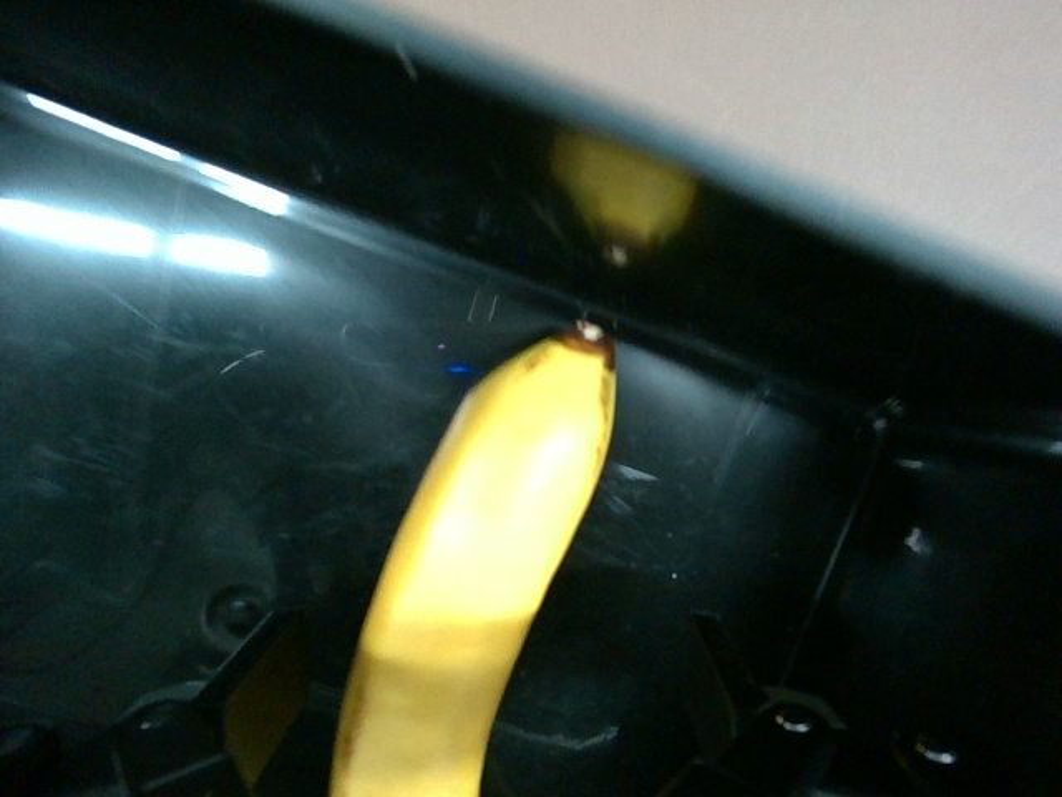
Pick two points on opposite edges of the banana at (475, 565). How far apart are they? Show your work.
Real size ≈ 3.5 cm
Edges: (395, 535), (547, 593)
Size in pixels = sqrt((547 - 395)^2 + (593 - 535)^2) = 163 px
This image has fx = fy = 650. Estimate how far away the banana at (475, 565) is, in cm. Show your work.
Distance from the camera = focal length * real size / size in pixels = 650 * 3.5 / 163 = 14.0 cm
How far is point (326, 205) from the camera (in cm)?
15.9
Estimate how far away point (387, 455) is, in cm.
16.8
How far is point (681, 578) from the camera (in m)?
0.18
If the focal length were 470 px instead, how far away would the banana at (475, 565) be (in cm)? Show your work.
Distance from the camera = focal length * real size / size in pixels = 470 * 3.5 / 163 = 10.1 cm
